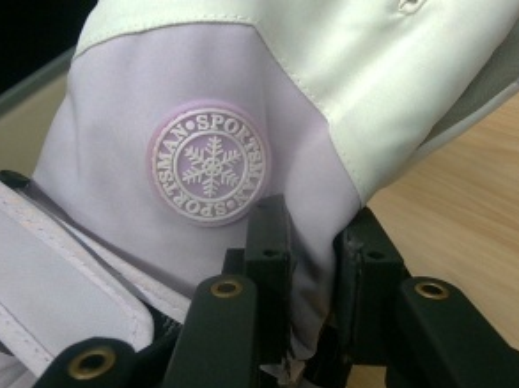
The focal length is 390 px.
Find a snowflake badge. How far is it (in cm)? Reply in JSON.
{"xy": [209, 151], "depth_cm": 8.9}
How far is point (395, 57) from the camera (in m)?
0.086
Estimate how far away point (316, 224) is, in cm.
9.2
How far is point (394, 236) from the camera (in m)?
0.272
